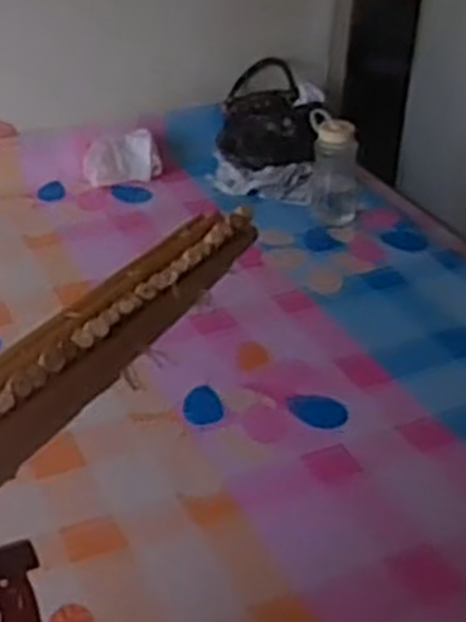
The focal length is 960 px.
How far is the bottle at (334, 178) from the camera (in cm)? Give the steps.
Opposite edges: (334, 117), (333, 226)
True span ≈ 19.9 cm
Span in pixels = √((334 − 333)² + (226 − 117)²) = 109 px
Depth = focal length × true span / span in pixels = 960 × 19.9 / 109 = 175.3 cm
